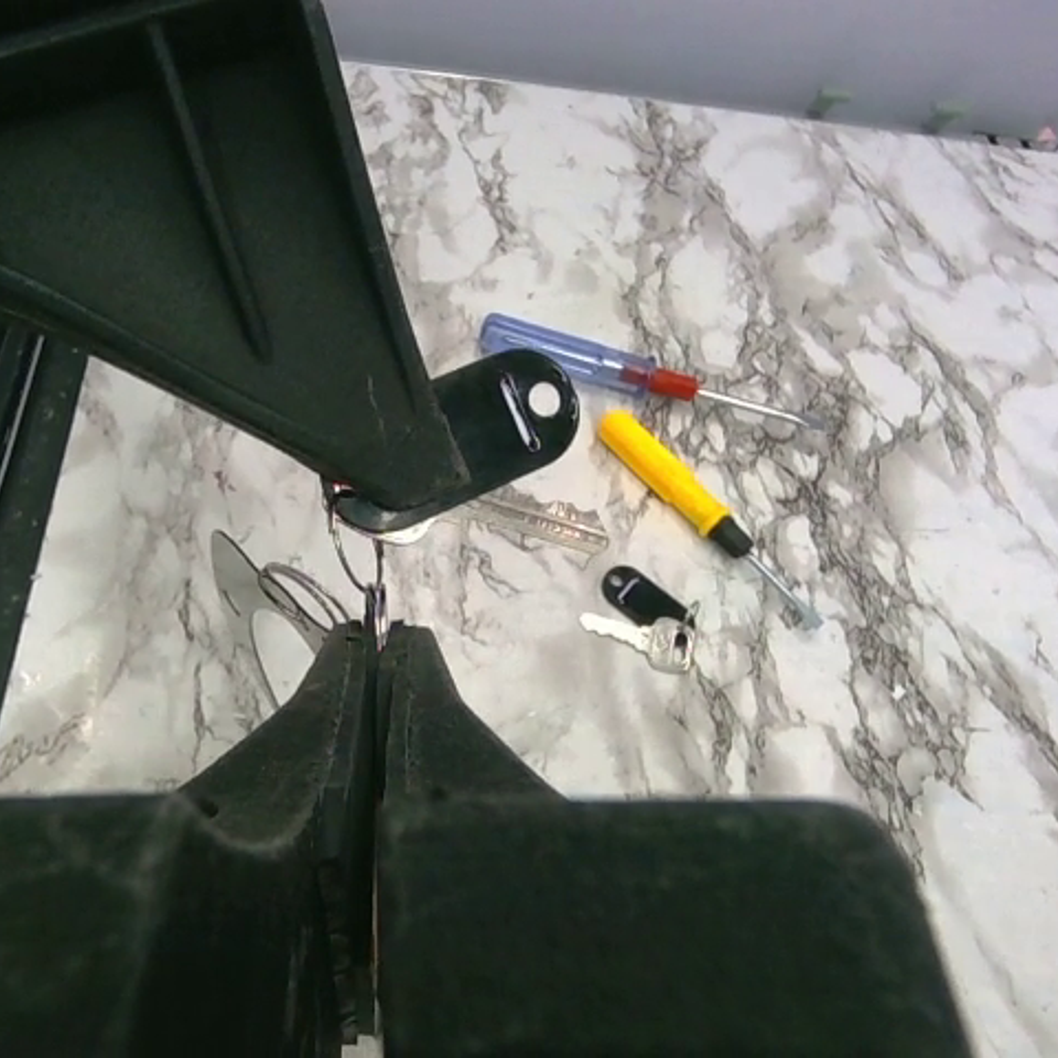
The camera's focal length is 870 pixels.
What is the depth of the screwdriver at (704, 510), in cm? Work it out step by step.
Real size: about 14.4 cm
Opposite edges: (604, 417), (819, 617)
Size in pixels = sqrt((819 - 604)^2 + (617 - 417)^2) = 294 px
Depth = focal length * real size / size in pixels = 870 * 14.4 / 294 = 42.6 cm
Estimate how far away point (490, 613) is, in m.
0.398
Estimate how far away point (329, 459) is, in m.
0.140
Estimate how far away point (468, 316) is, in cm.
49.4
